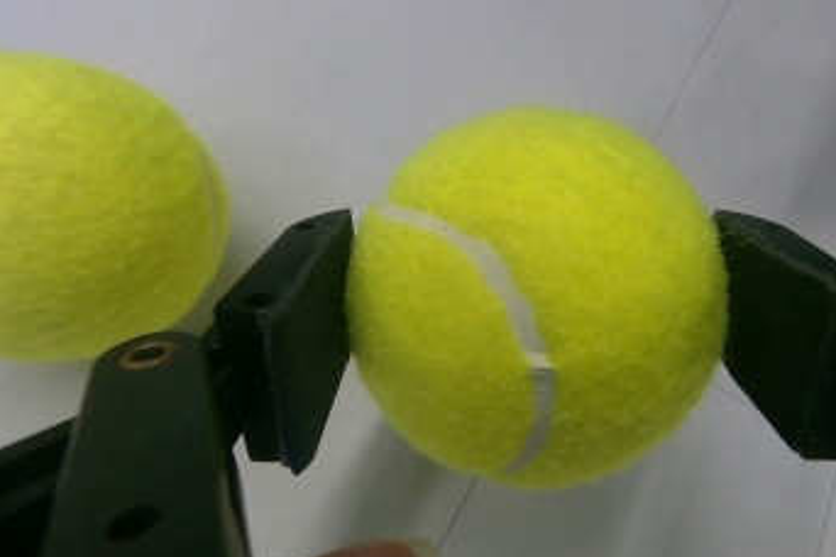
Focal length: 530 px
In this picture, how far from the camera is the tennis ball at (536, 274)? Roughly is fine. about 0.06 m
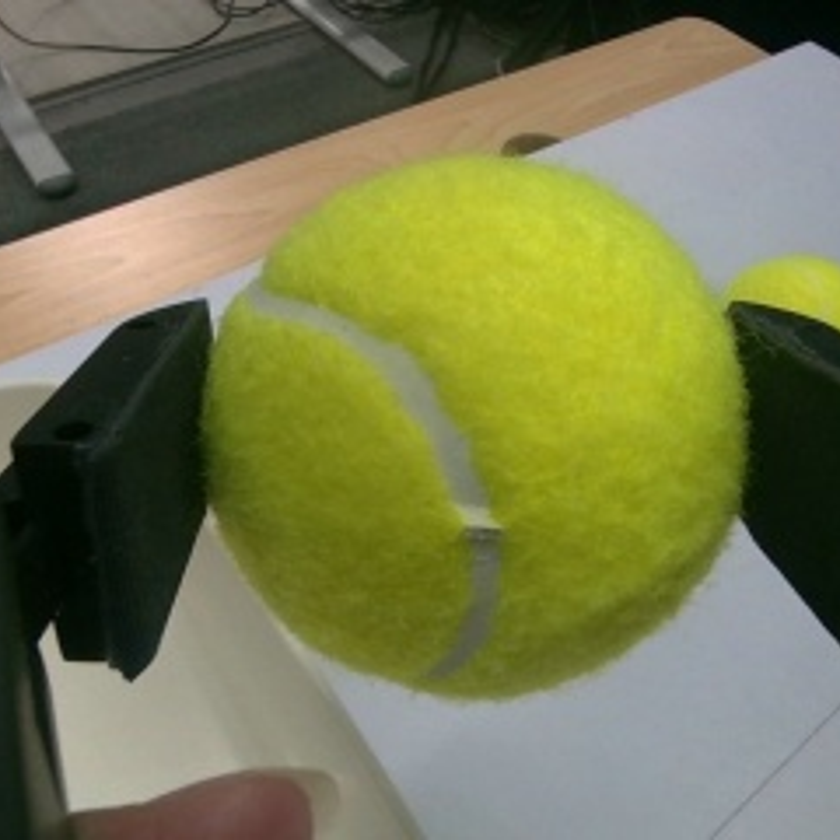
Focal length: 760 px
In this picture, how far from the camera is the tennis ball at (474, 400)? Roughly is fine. about 0.06 m
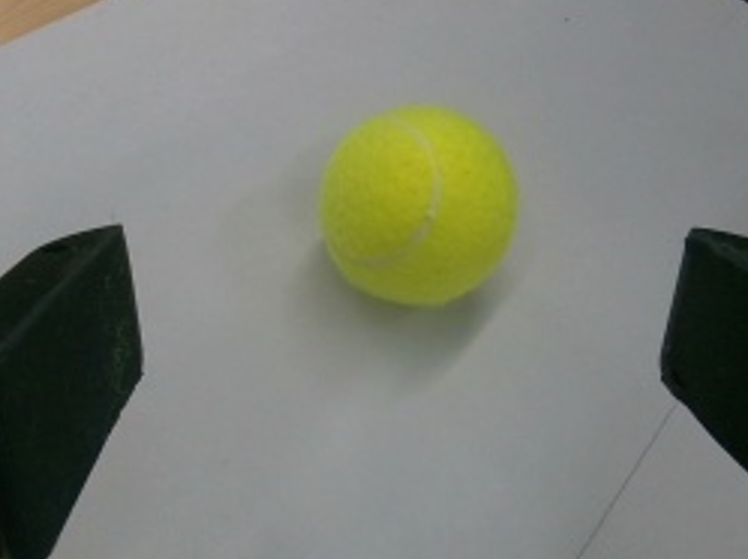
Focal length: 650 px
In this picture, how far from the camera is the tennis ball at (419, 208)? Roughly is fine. about 0.19 m
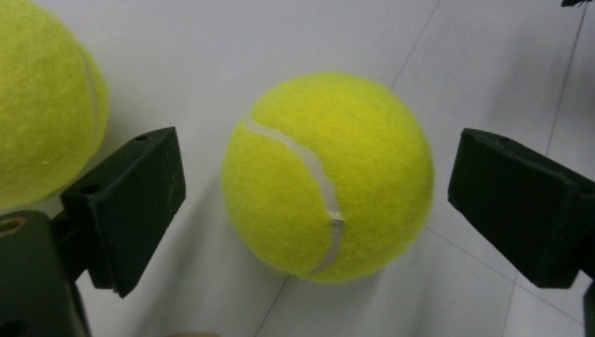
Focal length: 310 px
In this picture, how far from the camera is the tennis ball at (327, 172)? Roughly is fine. about 0.07 m
